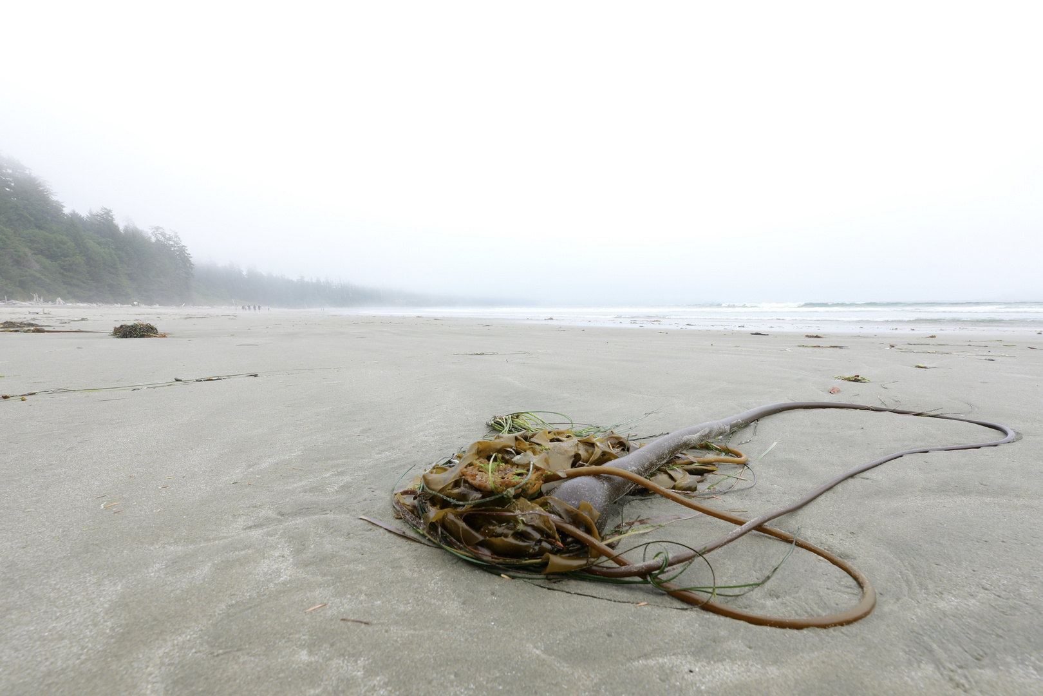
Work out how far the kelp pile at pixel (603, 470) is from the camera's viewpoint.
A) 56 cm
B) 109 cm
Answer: B
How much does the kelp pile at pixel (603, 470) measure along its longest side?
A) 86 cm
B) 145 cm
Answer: B
